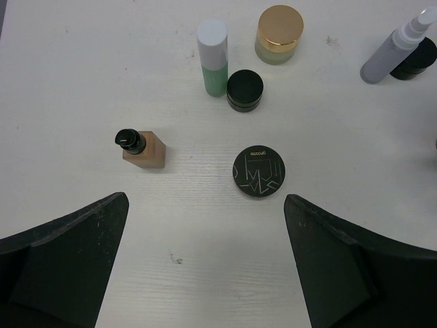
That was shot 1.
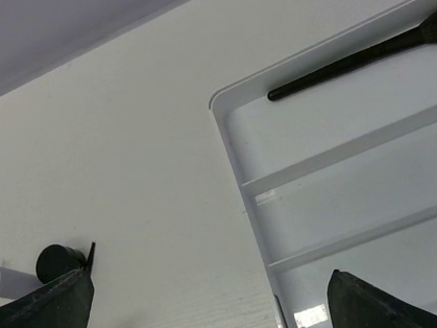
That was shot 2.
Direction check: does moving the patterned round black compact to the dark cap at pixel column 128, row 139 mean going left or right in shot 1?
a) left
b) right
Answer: a) left
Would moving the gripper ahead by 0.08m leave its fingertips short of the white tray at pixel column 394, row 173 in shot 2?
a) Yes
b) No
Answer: a) Yes
